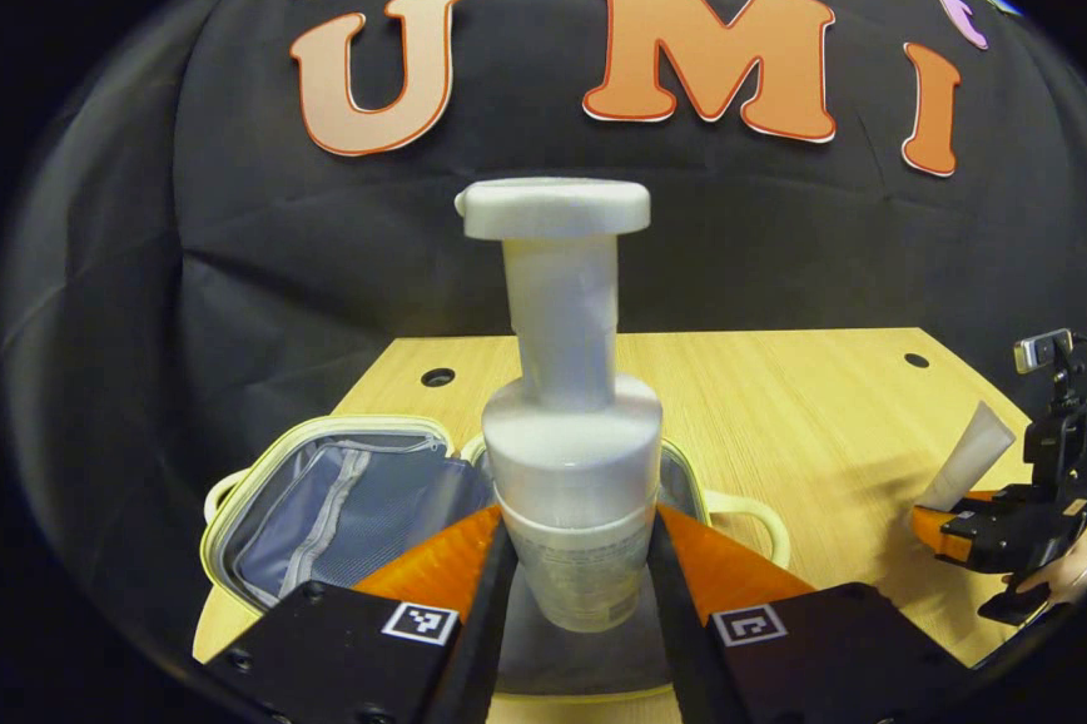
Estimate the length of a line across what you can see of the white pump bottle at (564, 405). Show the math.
Physical size ≈ 4.4 cm
Endpoints: (484, 410), (659, 400)
Size in pixels = √((659 - 484)² + (410 - 400)²) = 175 px
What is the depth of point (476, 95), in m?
0.429
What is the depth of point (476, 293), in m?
0.641
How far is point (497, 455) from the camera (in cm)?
9.1
